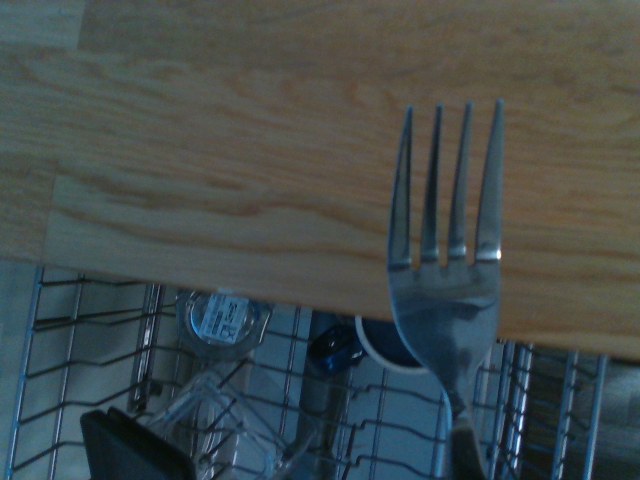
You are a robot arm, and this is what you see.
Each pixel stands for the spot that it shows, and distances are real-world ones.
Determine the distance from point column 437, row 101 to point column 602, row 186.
7.2 centimetres
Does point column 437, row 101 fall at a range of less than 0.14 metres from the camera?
no
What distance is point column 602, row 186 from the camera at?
23.8 centimetres
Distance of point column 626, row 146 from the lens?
23.8 centimetres
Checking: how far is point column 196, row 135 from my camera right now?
25.9 centimetres
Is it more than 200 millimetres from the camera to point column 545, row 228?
yes
